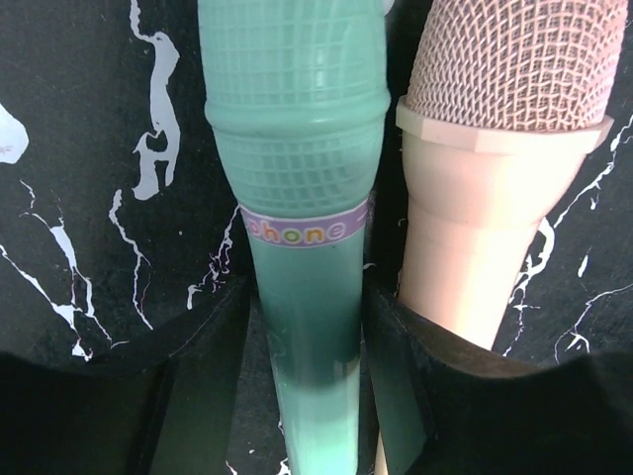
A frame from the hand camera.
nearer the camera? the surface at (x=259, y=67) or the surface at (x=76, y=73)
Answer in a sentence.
The surface at (x=259, y=67) is closer to the camera.

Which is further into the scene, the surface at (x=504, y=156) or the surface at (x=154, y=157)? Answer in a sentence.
The surface at (x=154, y=157), it's more distant.

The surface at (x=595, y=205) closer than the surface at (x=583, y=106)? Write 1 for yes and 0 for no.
0

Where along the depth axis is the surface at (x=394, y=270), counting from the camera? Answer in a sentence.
It's roughly 0.151 metres from the lens.

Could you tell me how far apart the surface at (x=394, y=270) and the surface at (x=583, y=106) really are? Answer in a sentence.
They're about 0.085 metres apart.

